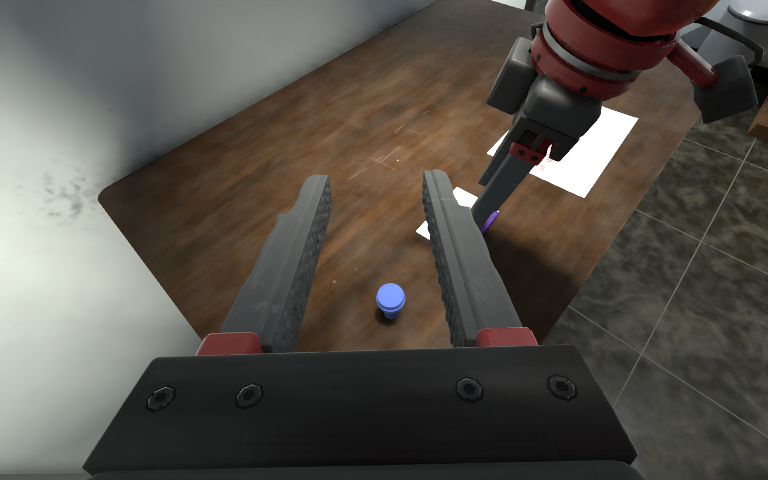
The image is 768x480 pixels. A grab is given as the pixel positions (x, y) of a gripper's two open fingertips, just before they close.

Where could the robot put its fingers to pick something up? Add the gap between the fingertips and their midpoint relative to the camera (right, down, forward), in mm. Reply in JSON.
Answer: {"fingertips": [[368, 309], [413, 305]], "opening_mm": 48, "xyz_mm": [8, 73, 363]}

